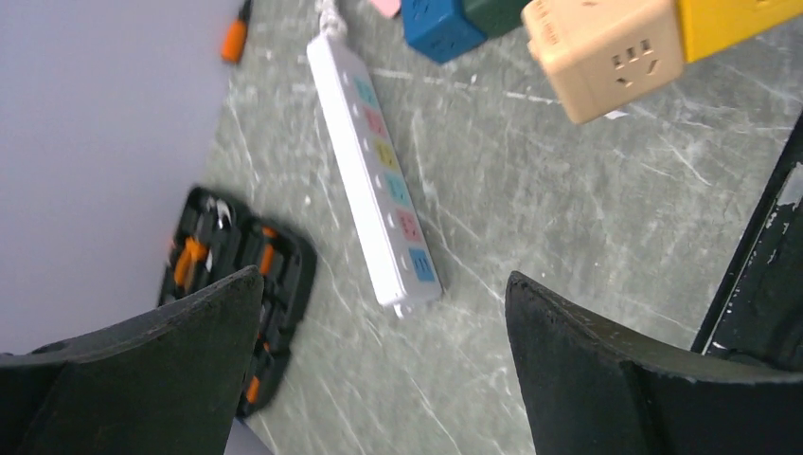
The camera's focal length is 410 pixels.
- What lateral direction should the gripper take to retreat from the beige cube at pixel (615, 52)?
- left
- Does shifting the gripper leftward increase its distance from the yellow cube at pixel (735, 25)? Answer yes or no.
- yes
